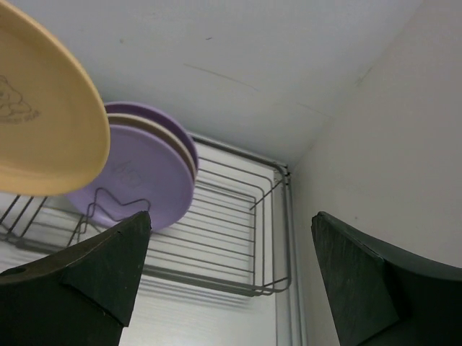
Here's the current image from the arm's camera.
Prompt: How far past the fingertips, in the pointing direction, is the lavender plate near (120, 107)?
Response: Around 23.9 centimetres to go.

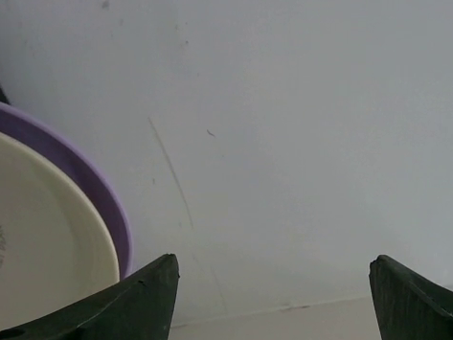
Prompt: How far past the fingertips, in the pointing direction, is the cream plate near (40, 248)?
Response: Around 5.1 centimetres to go.

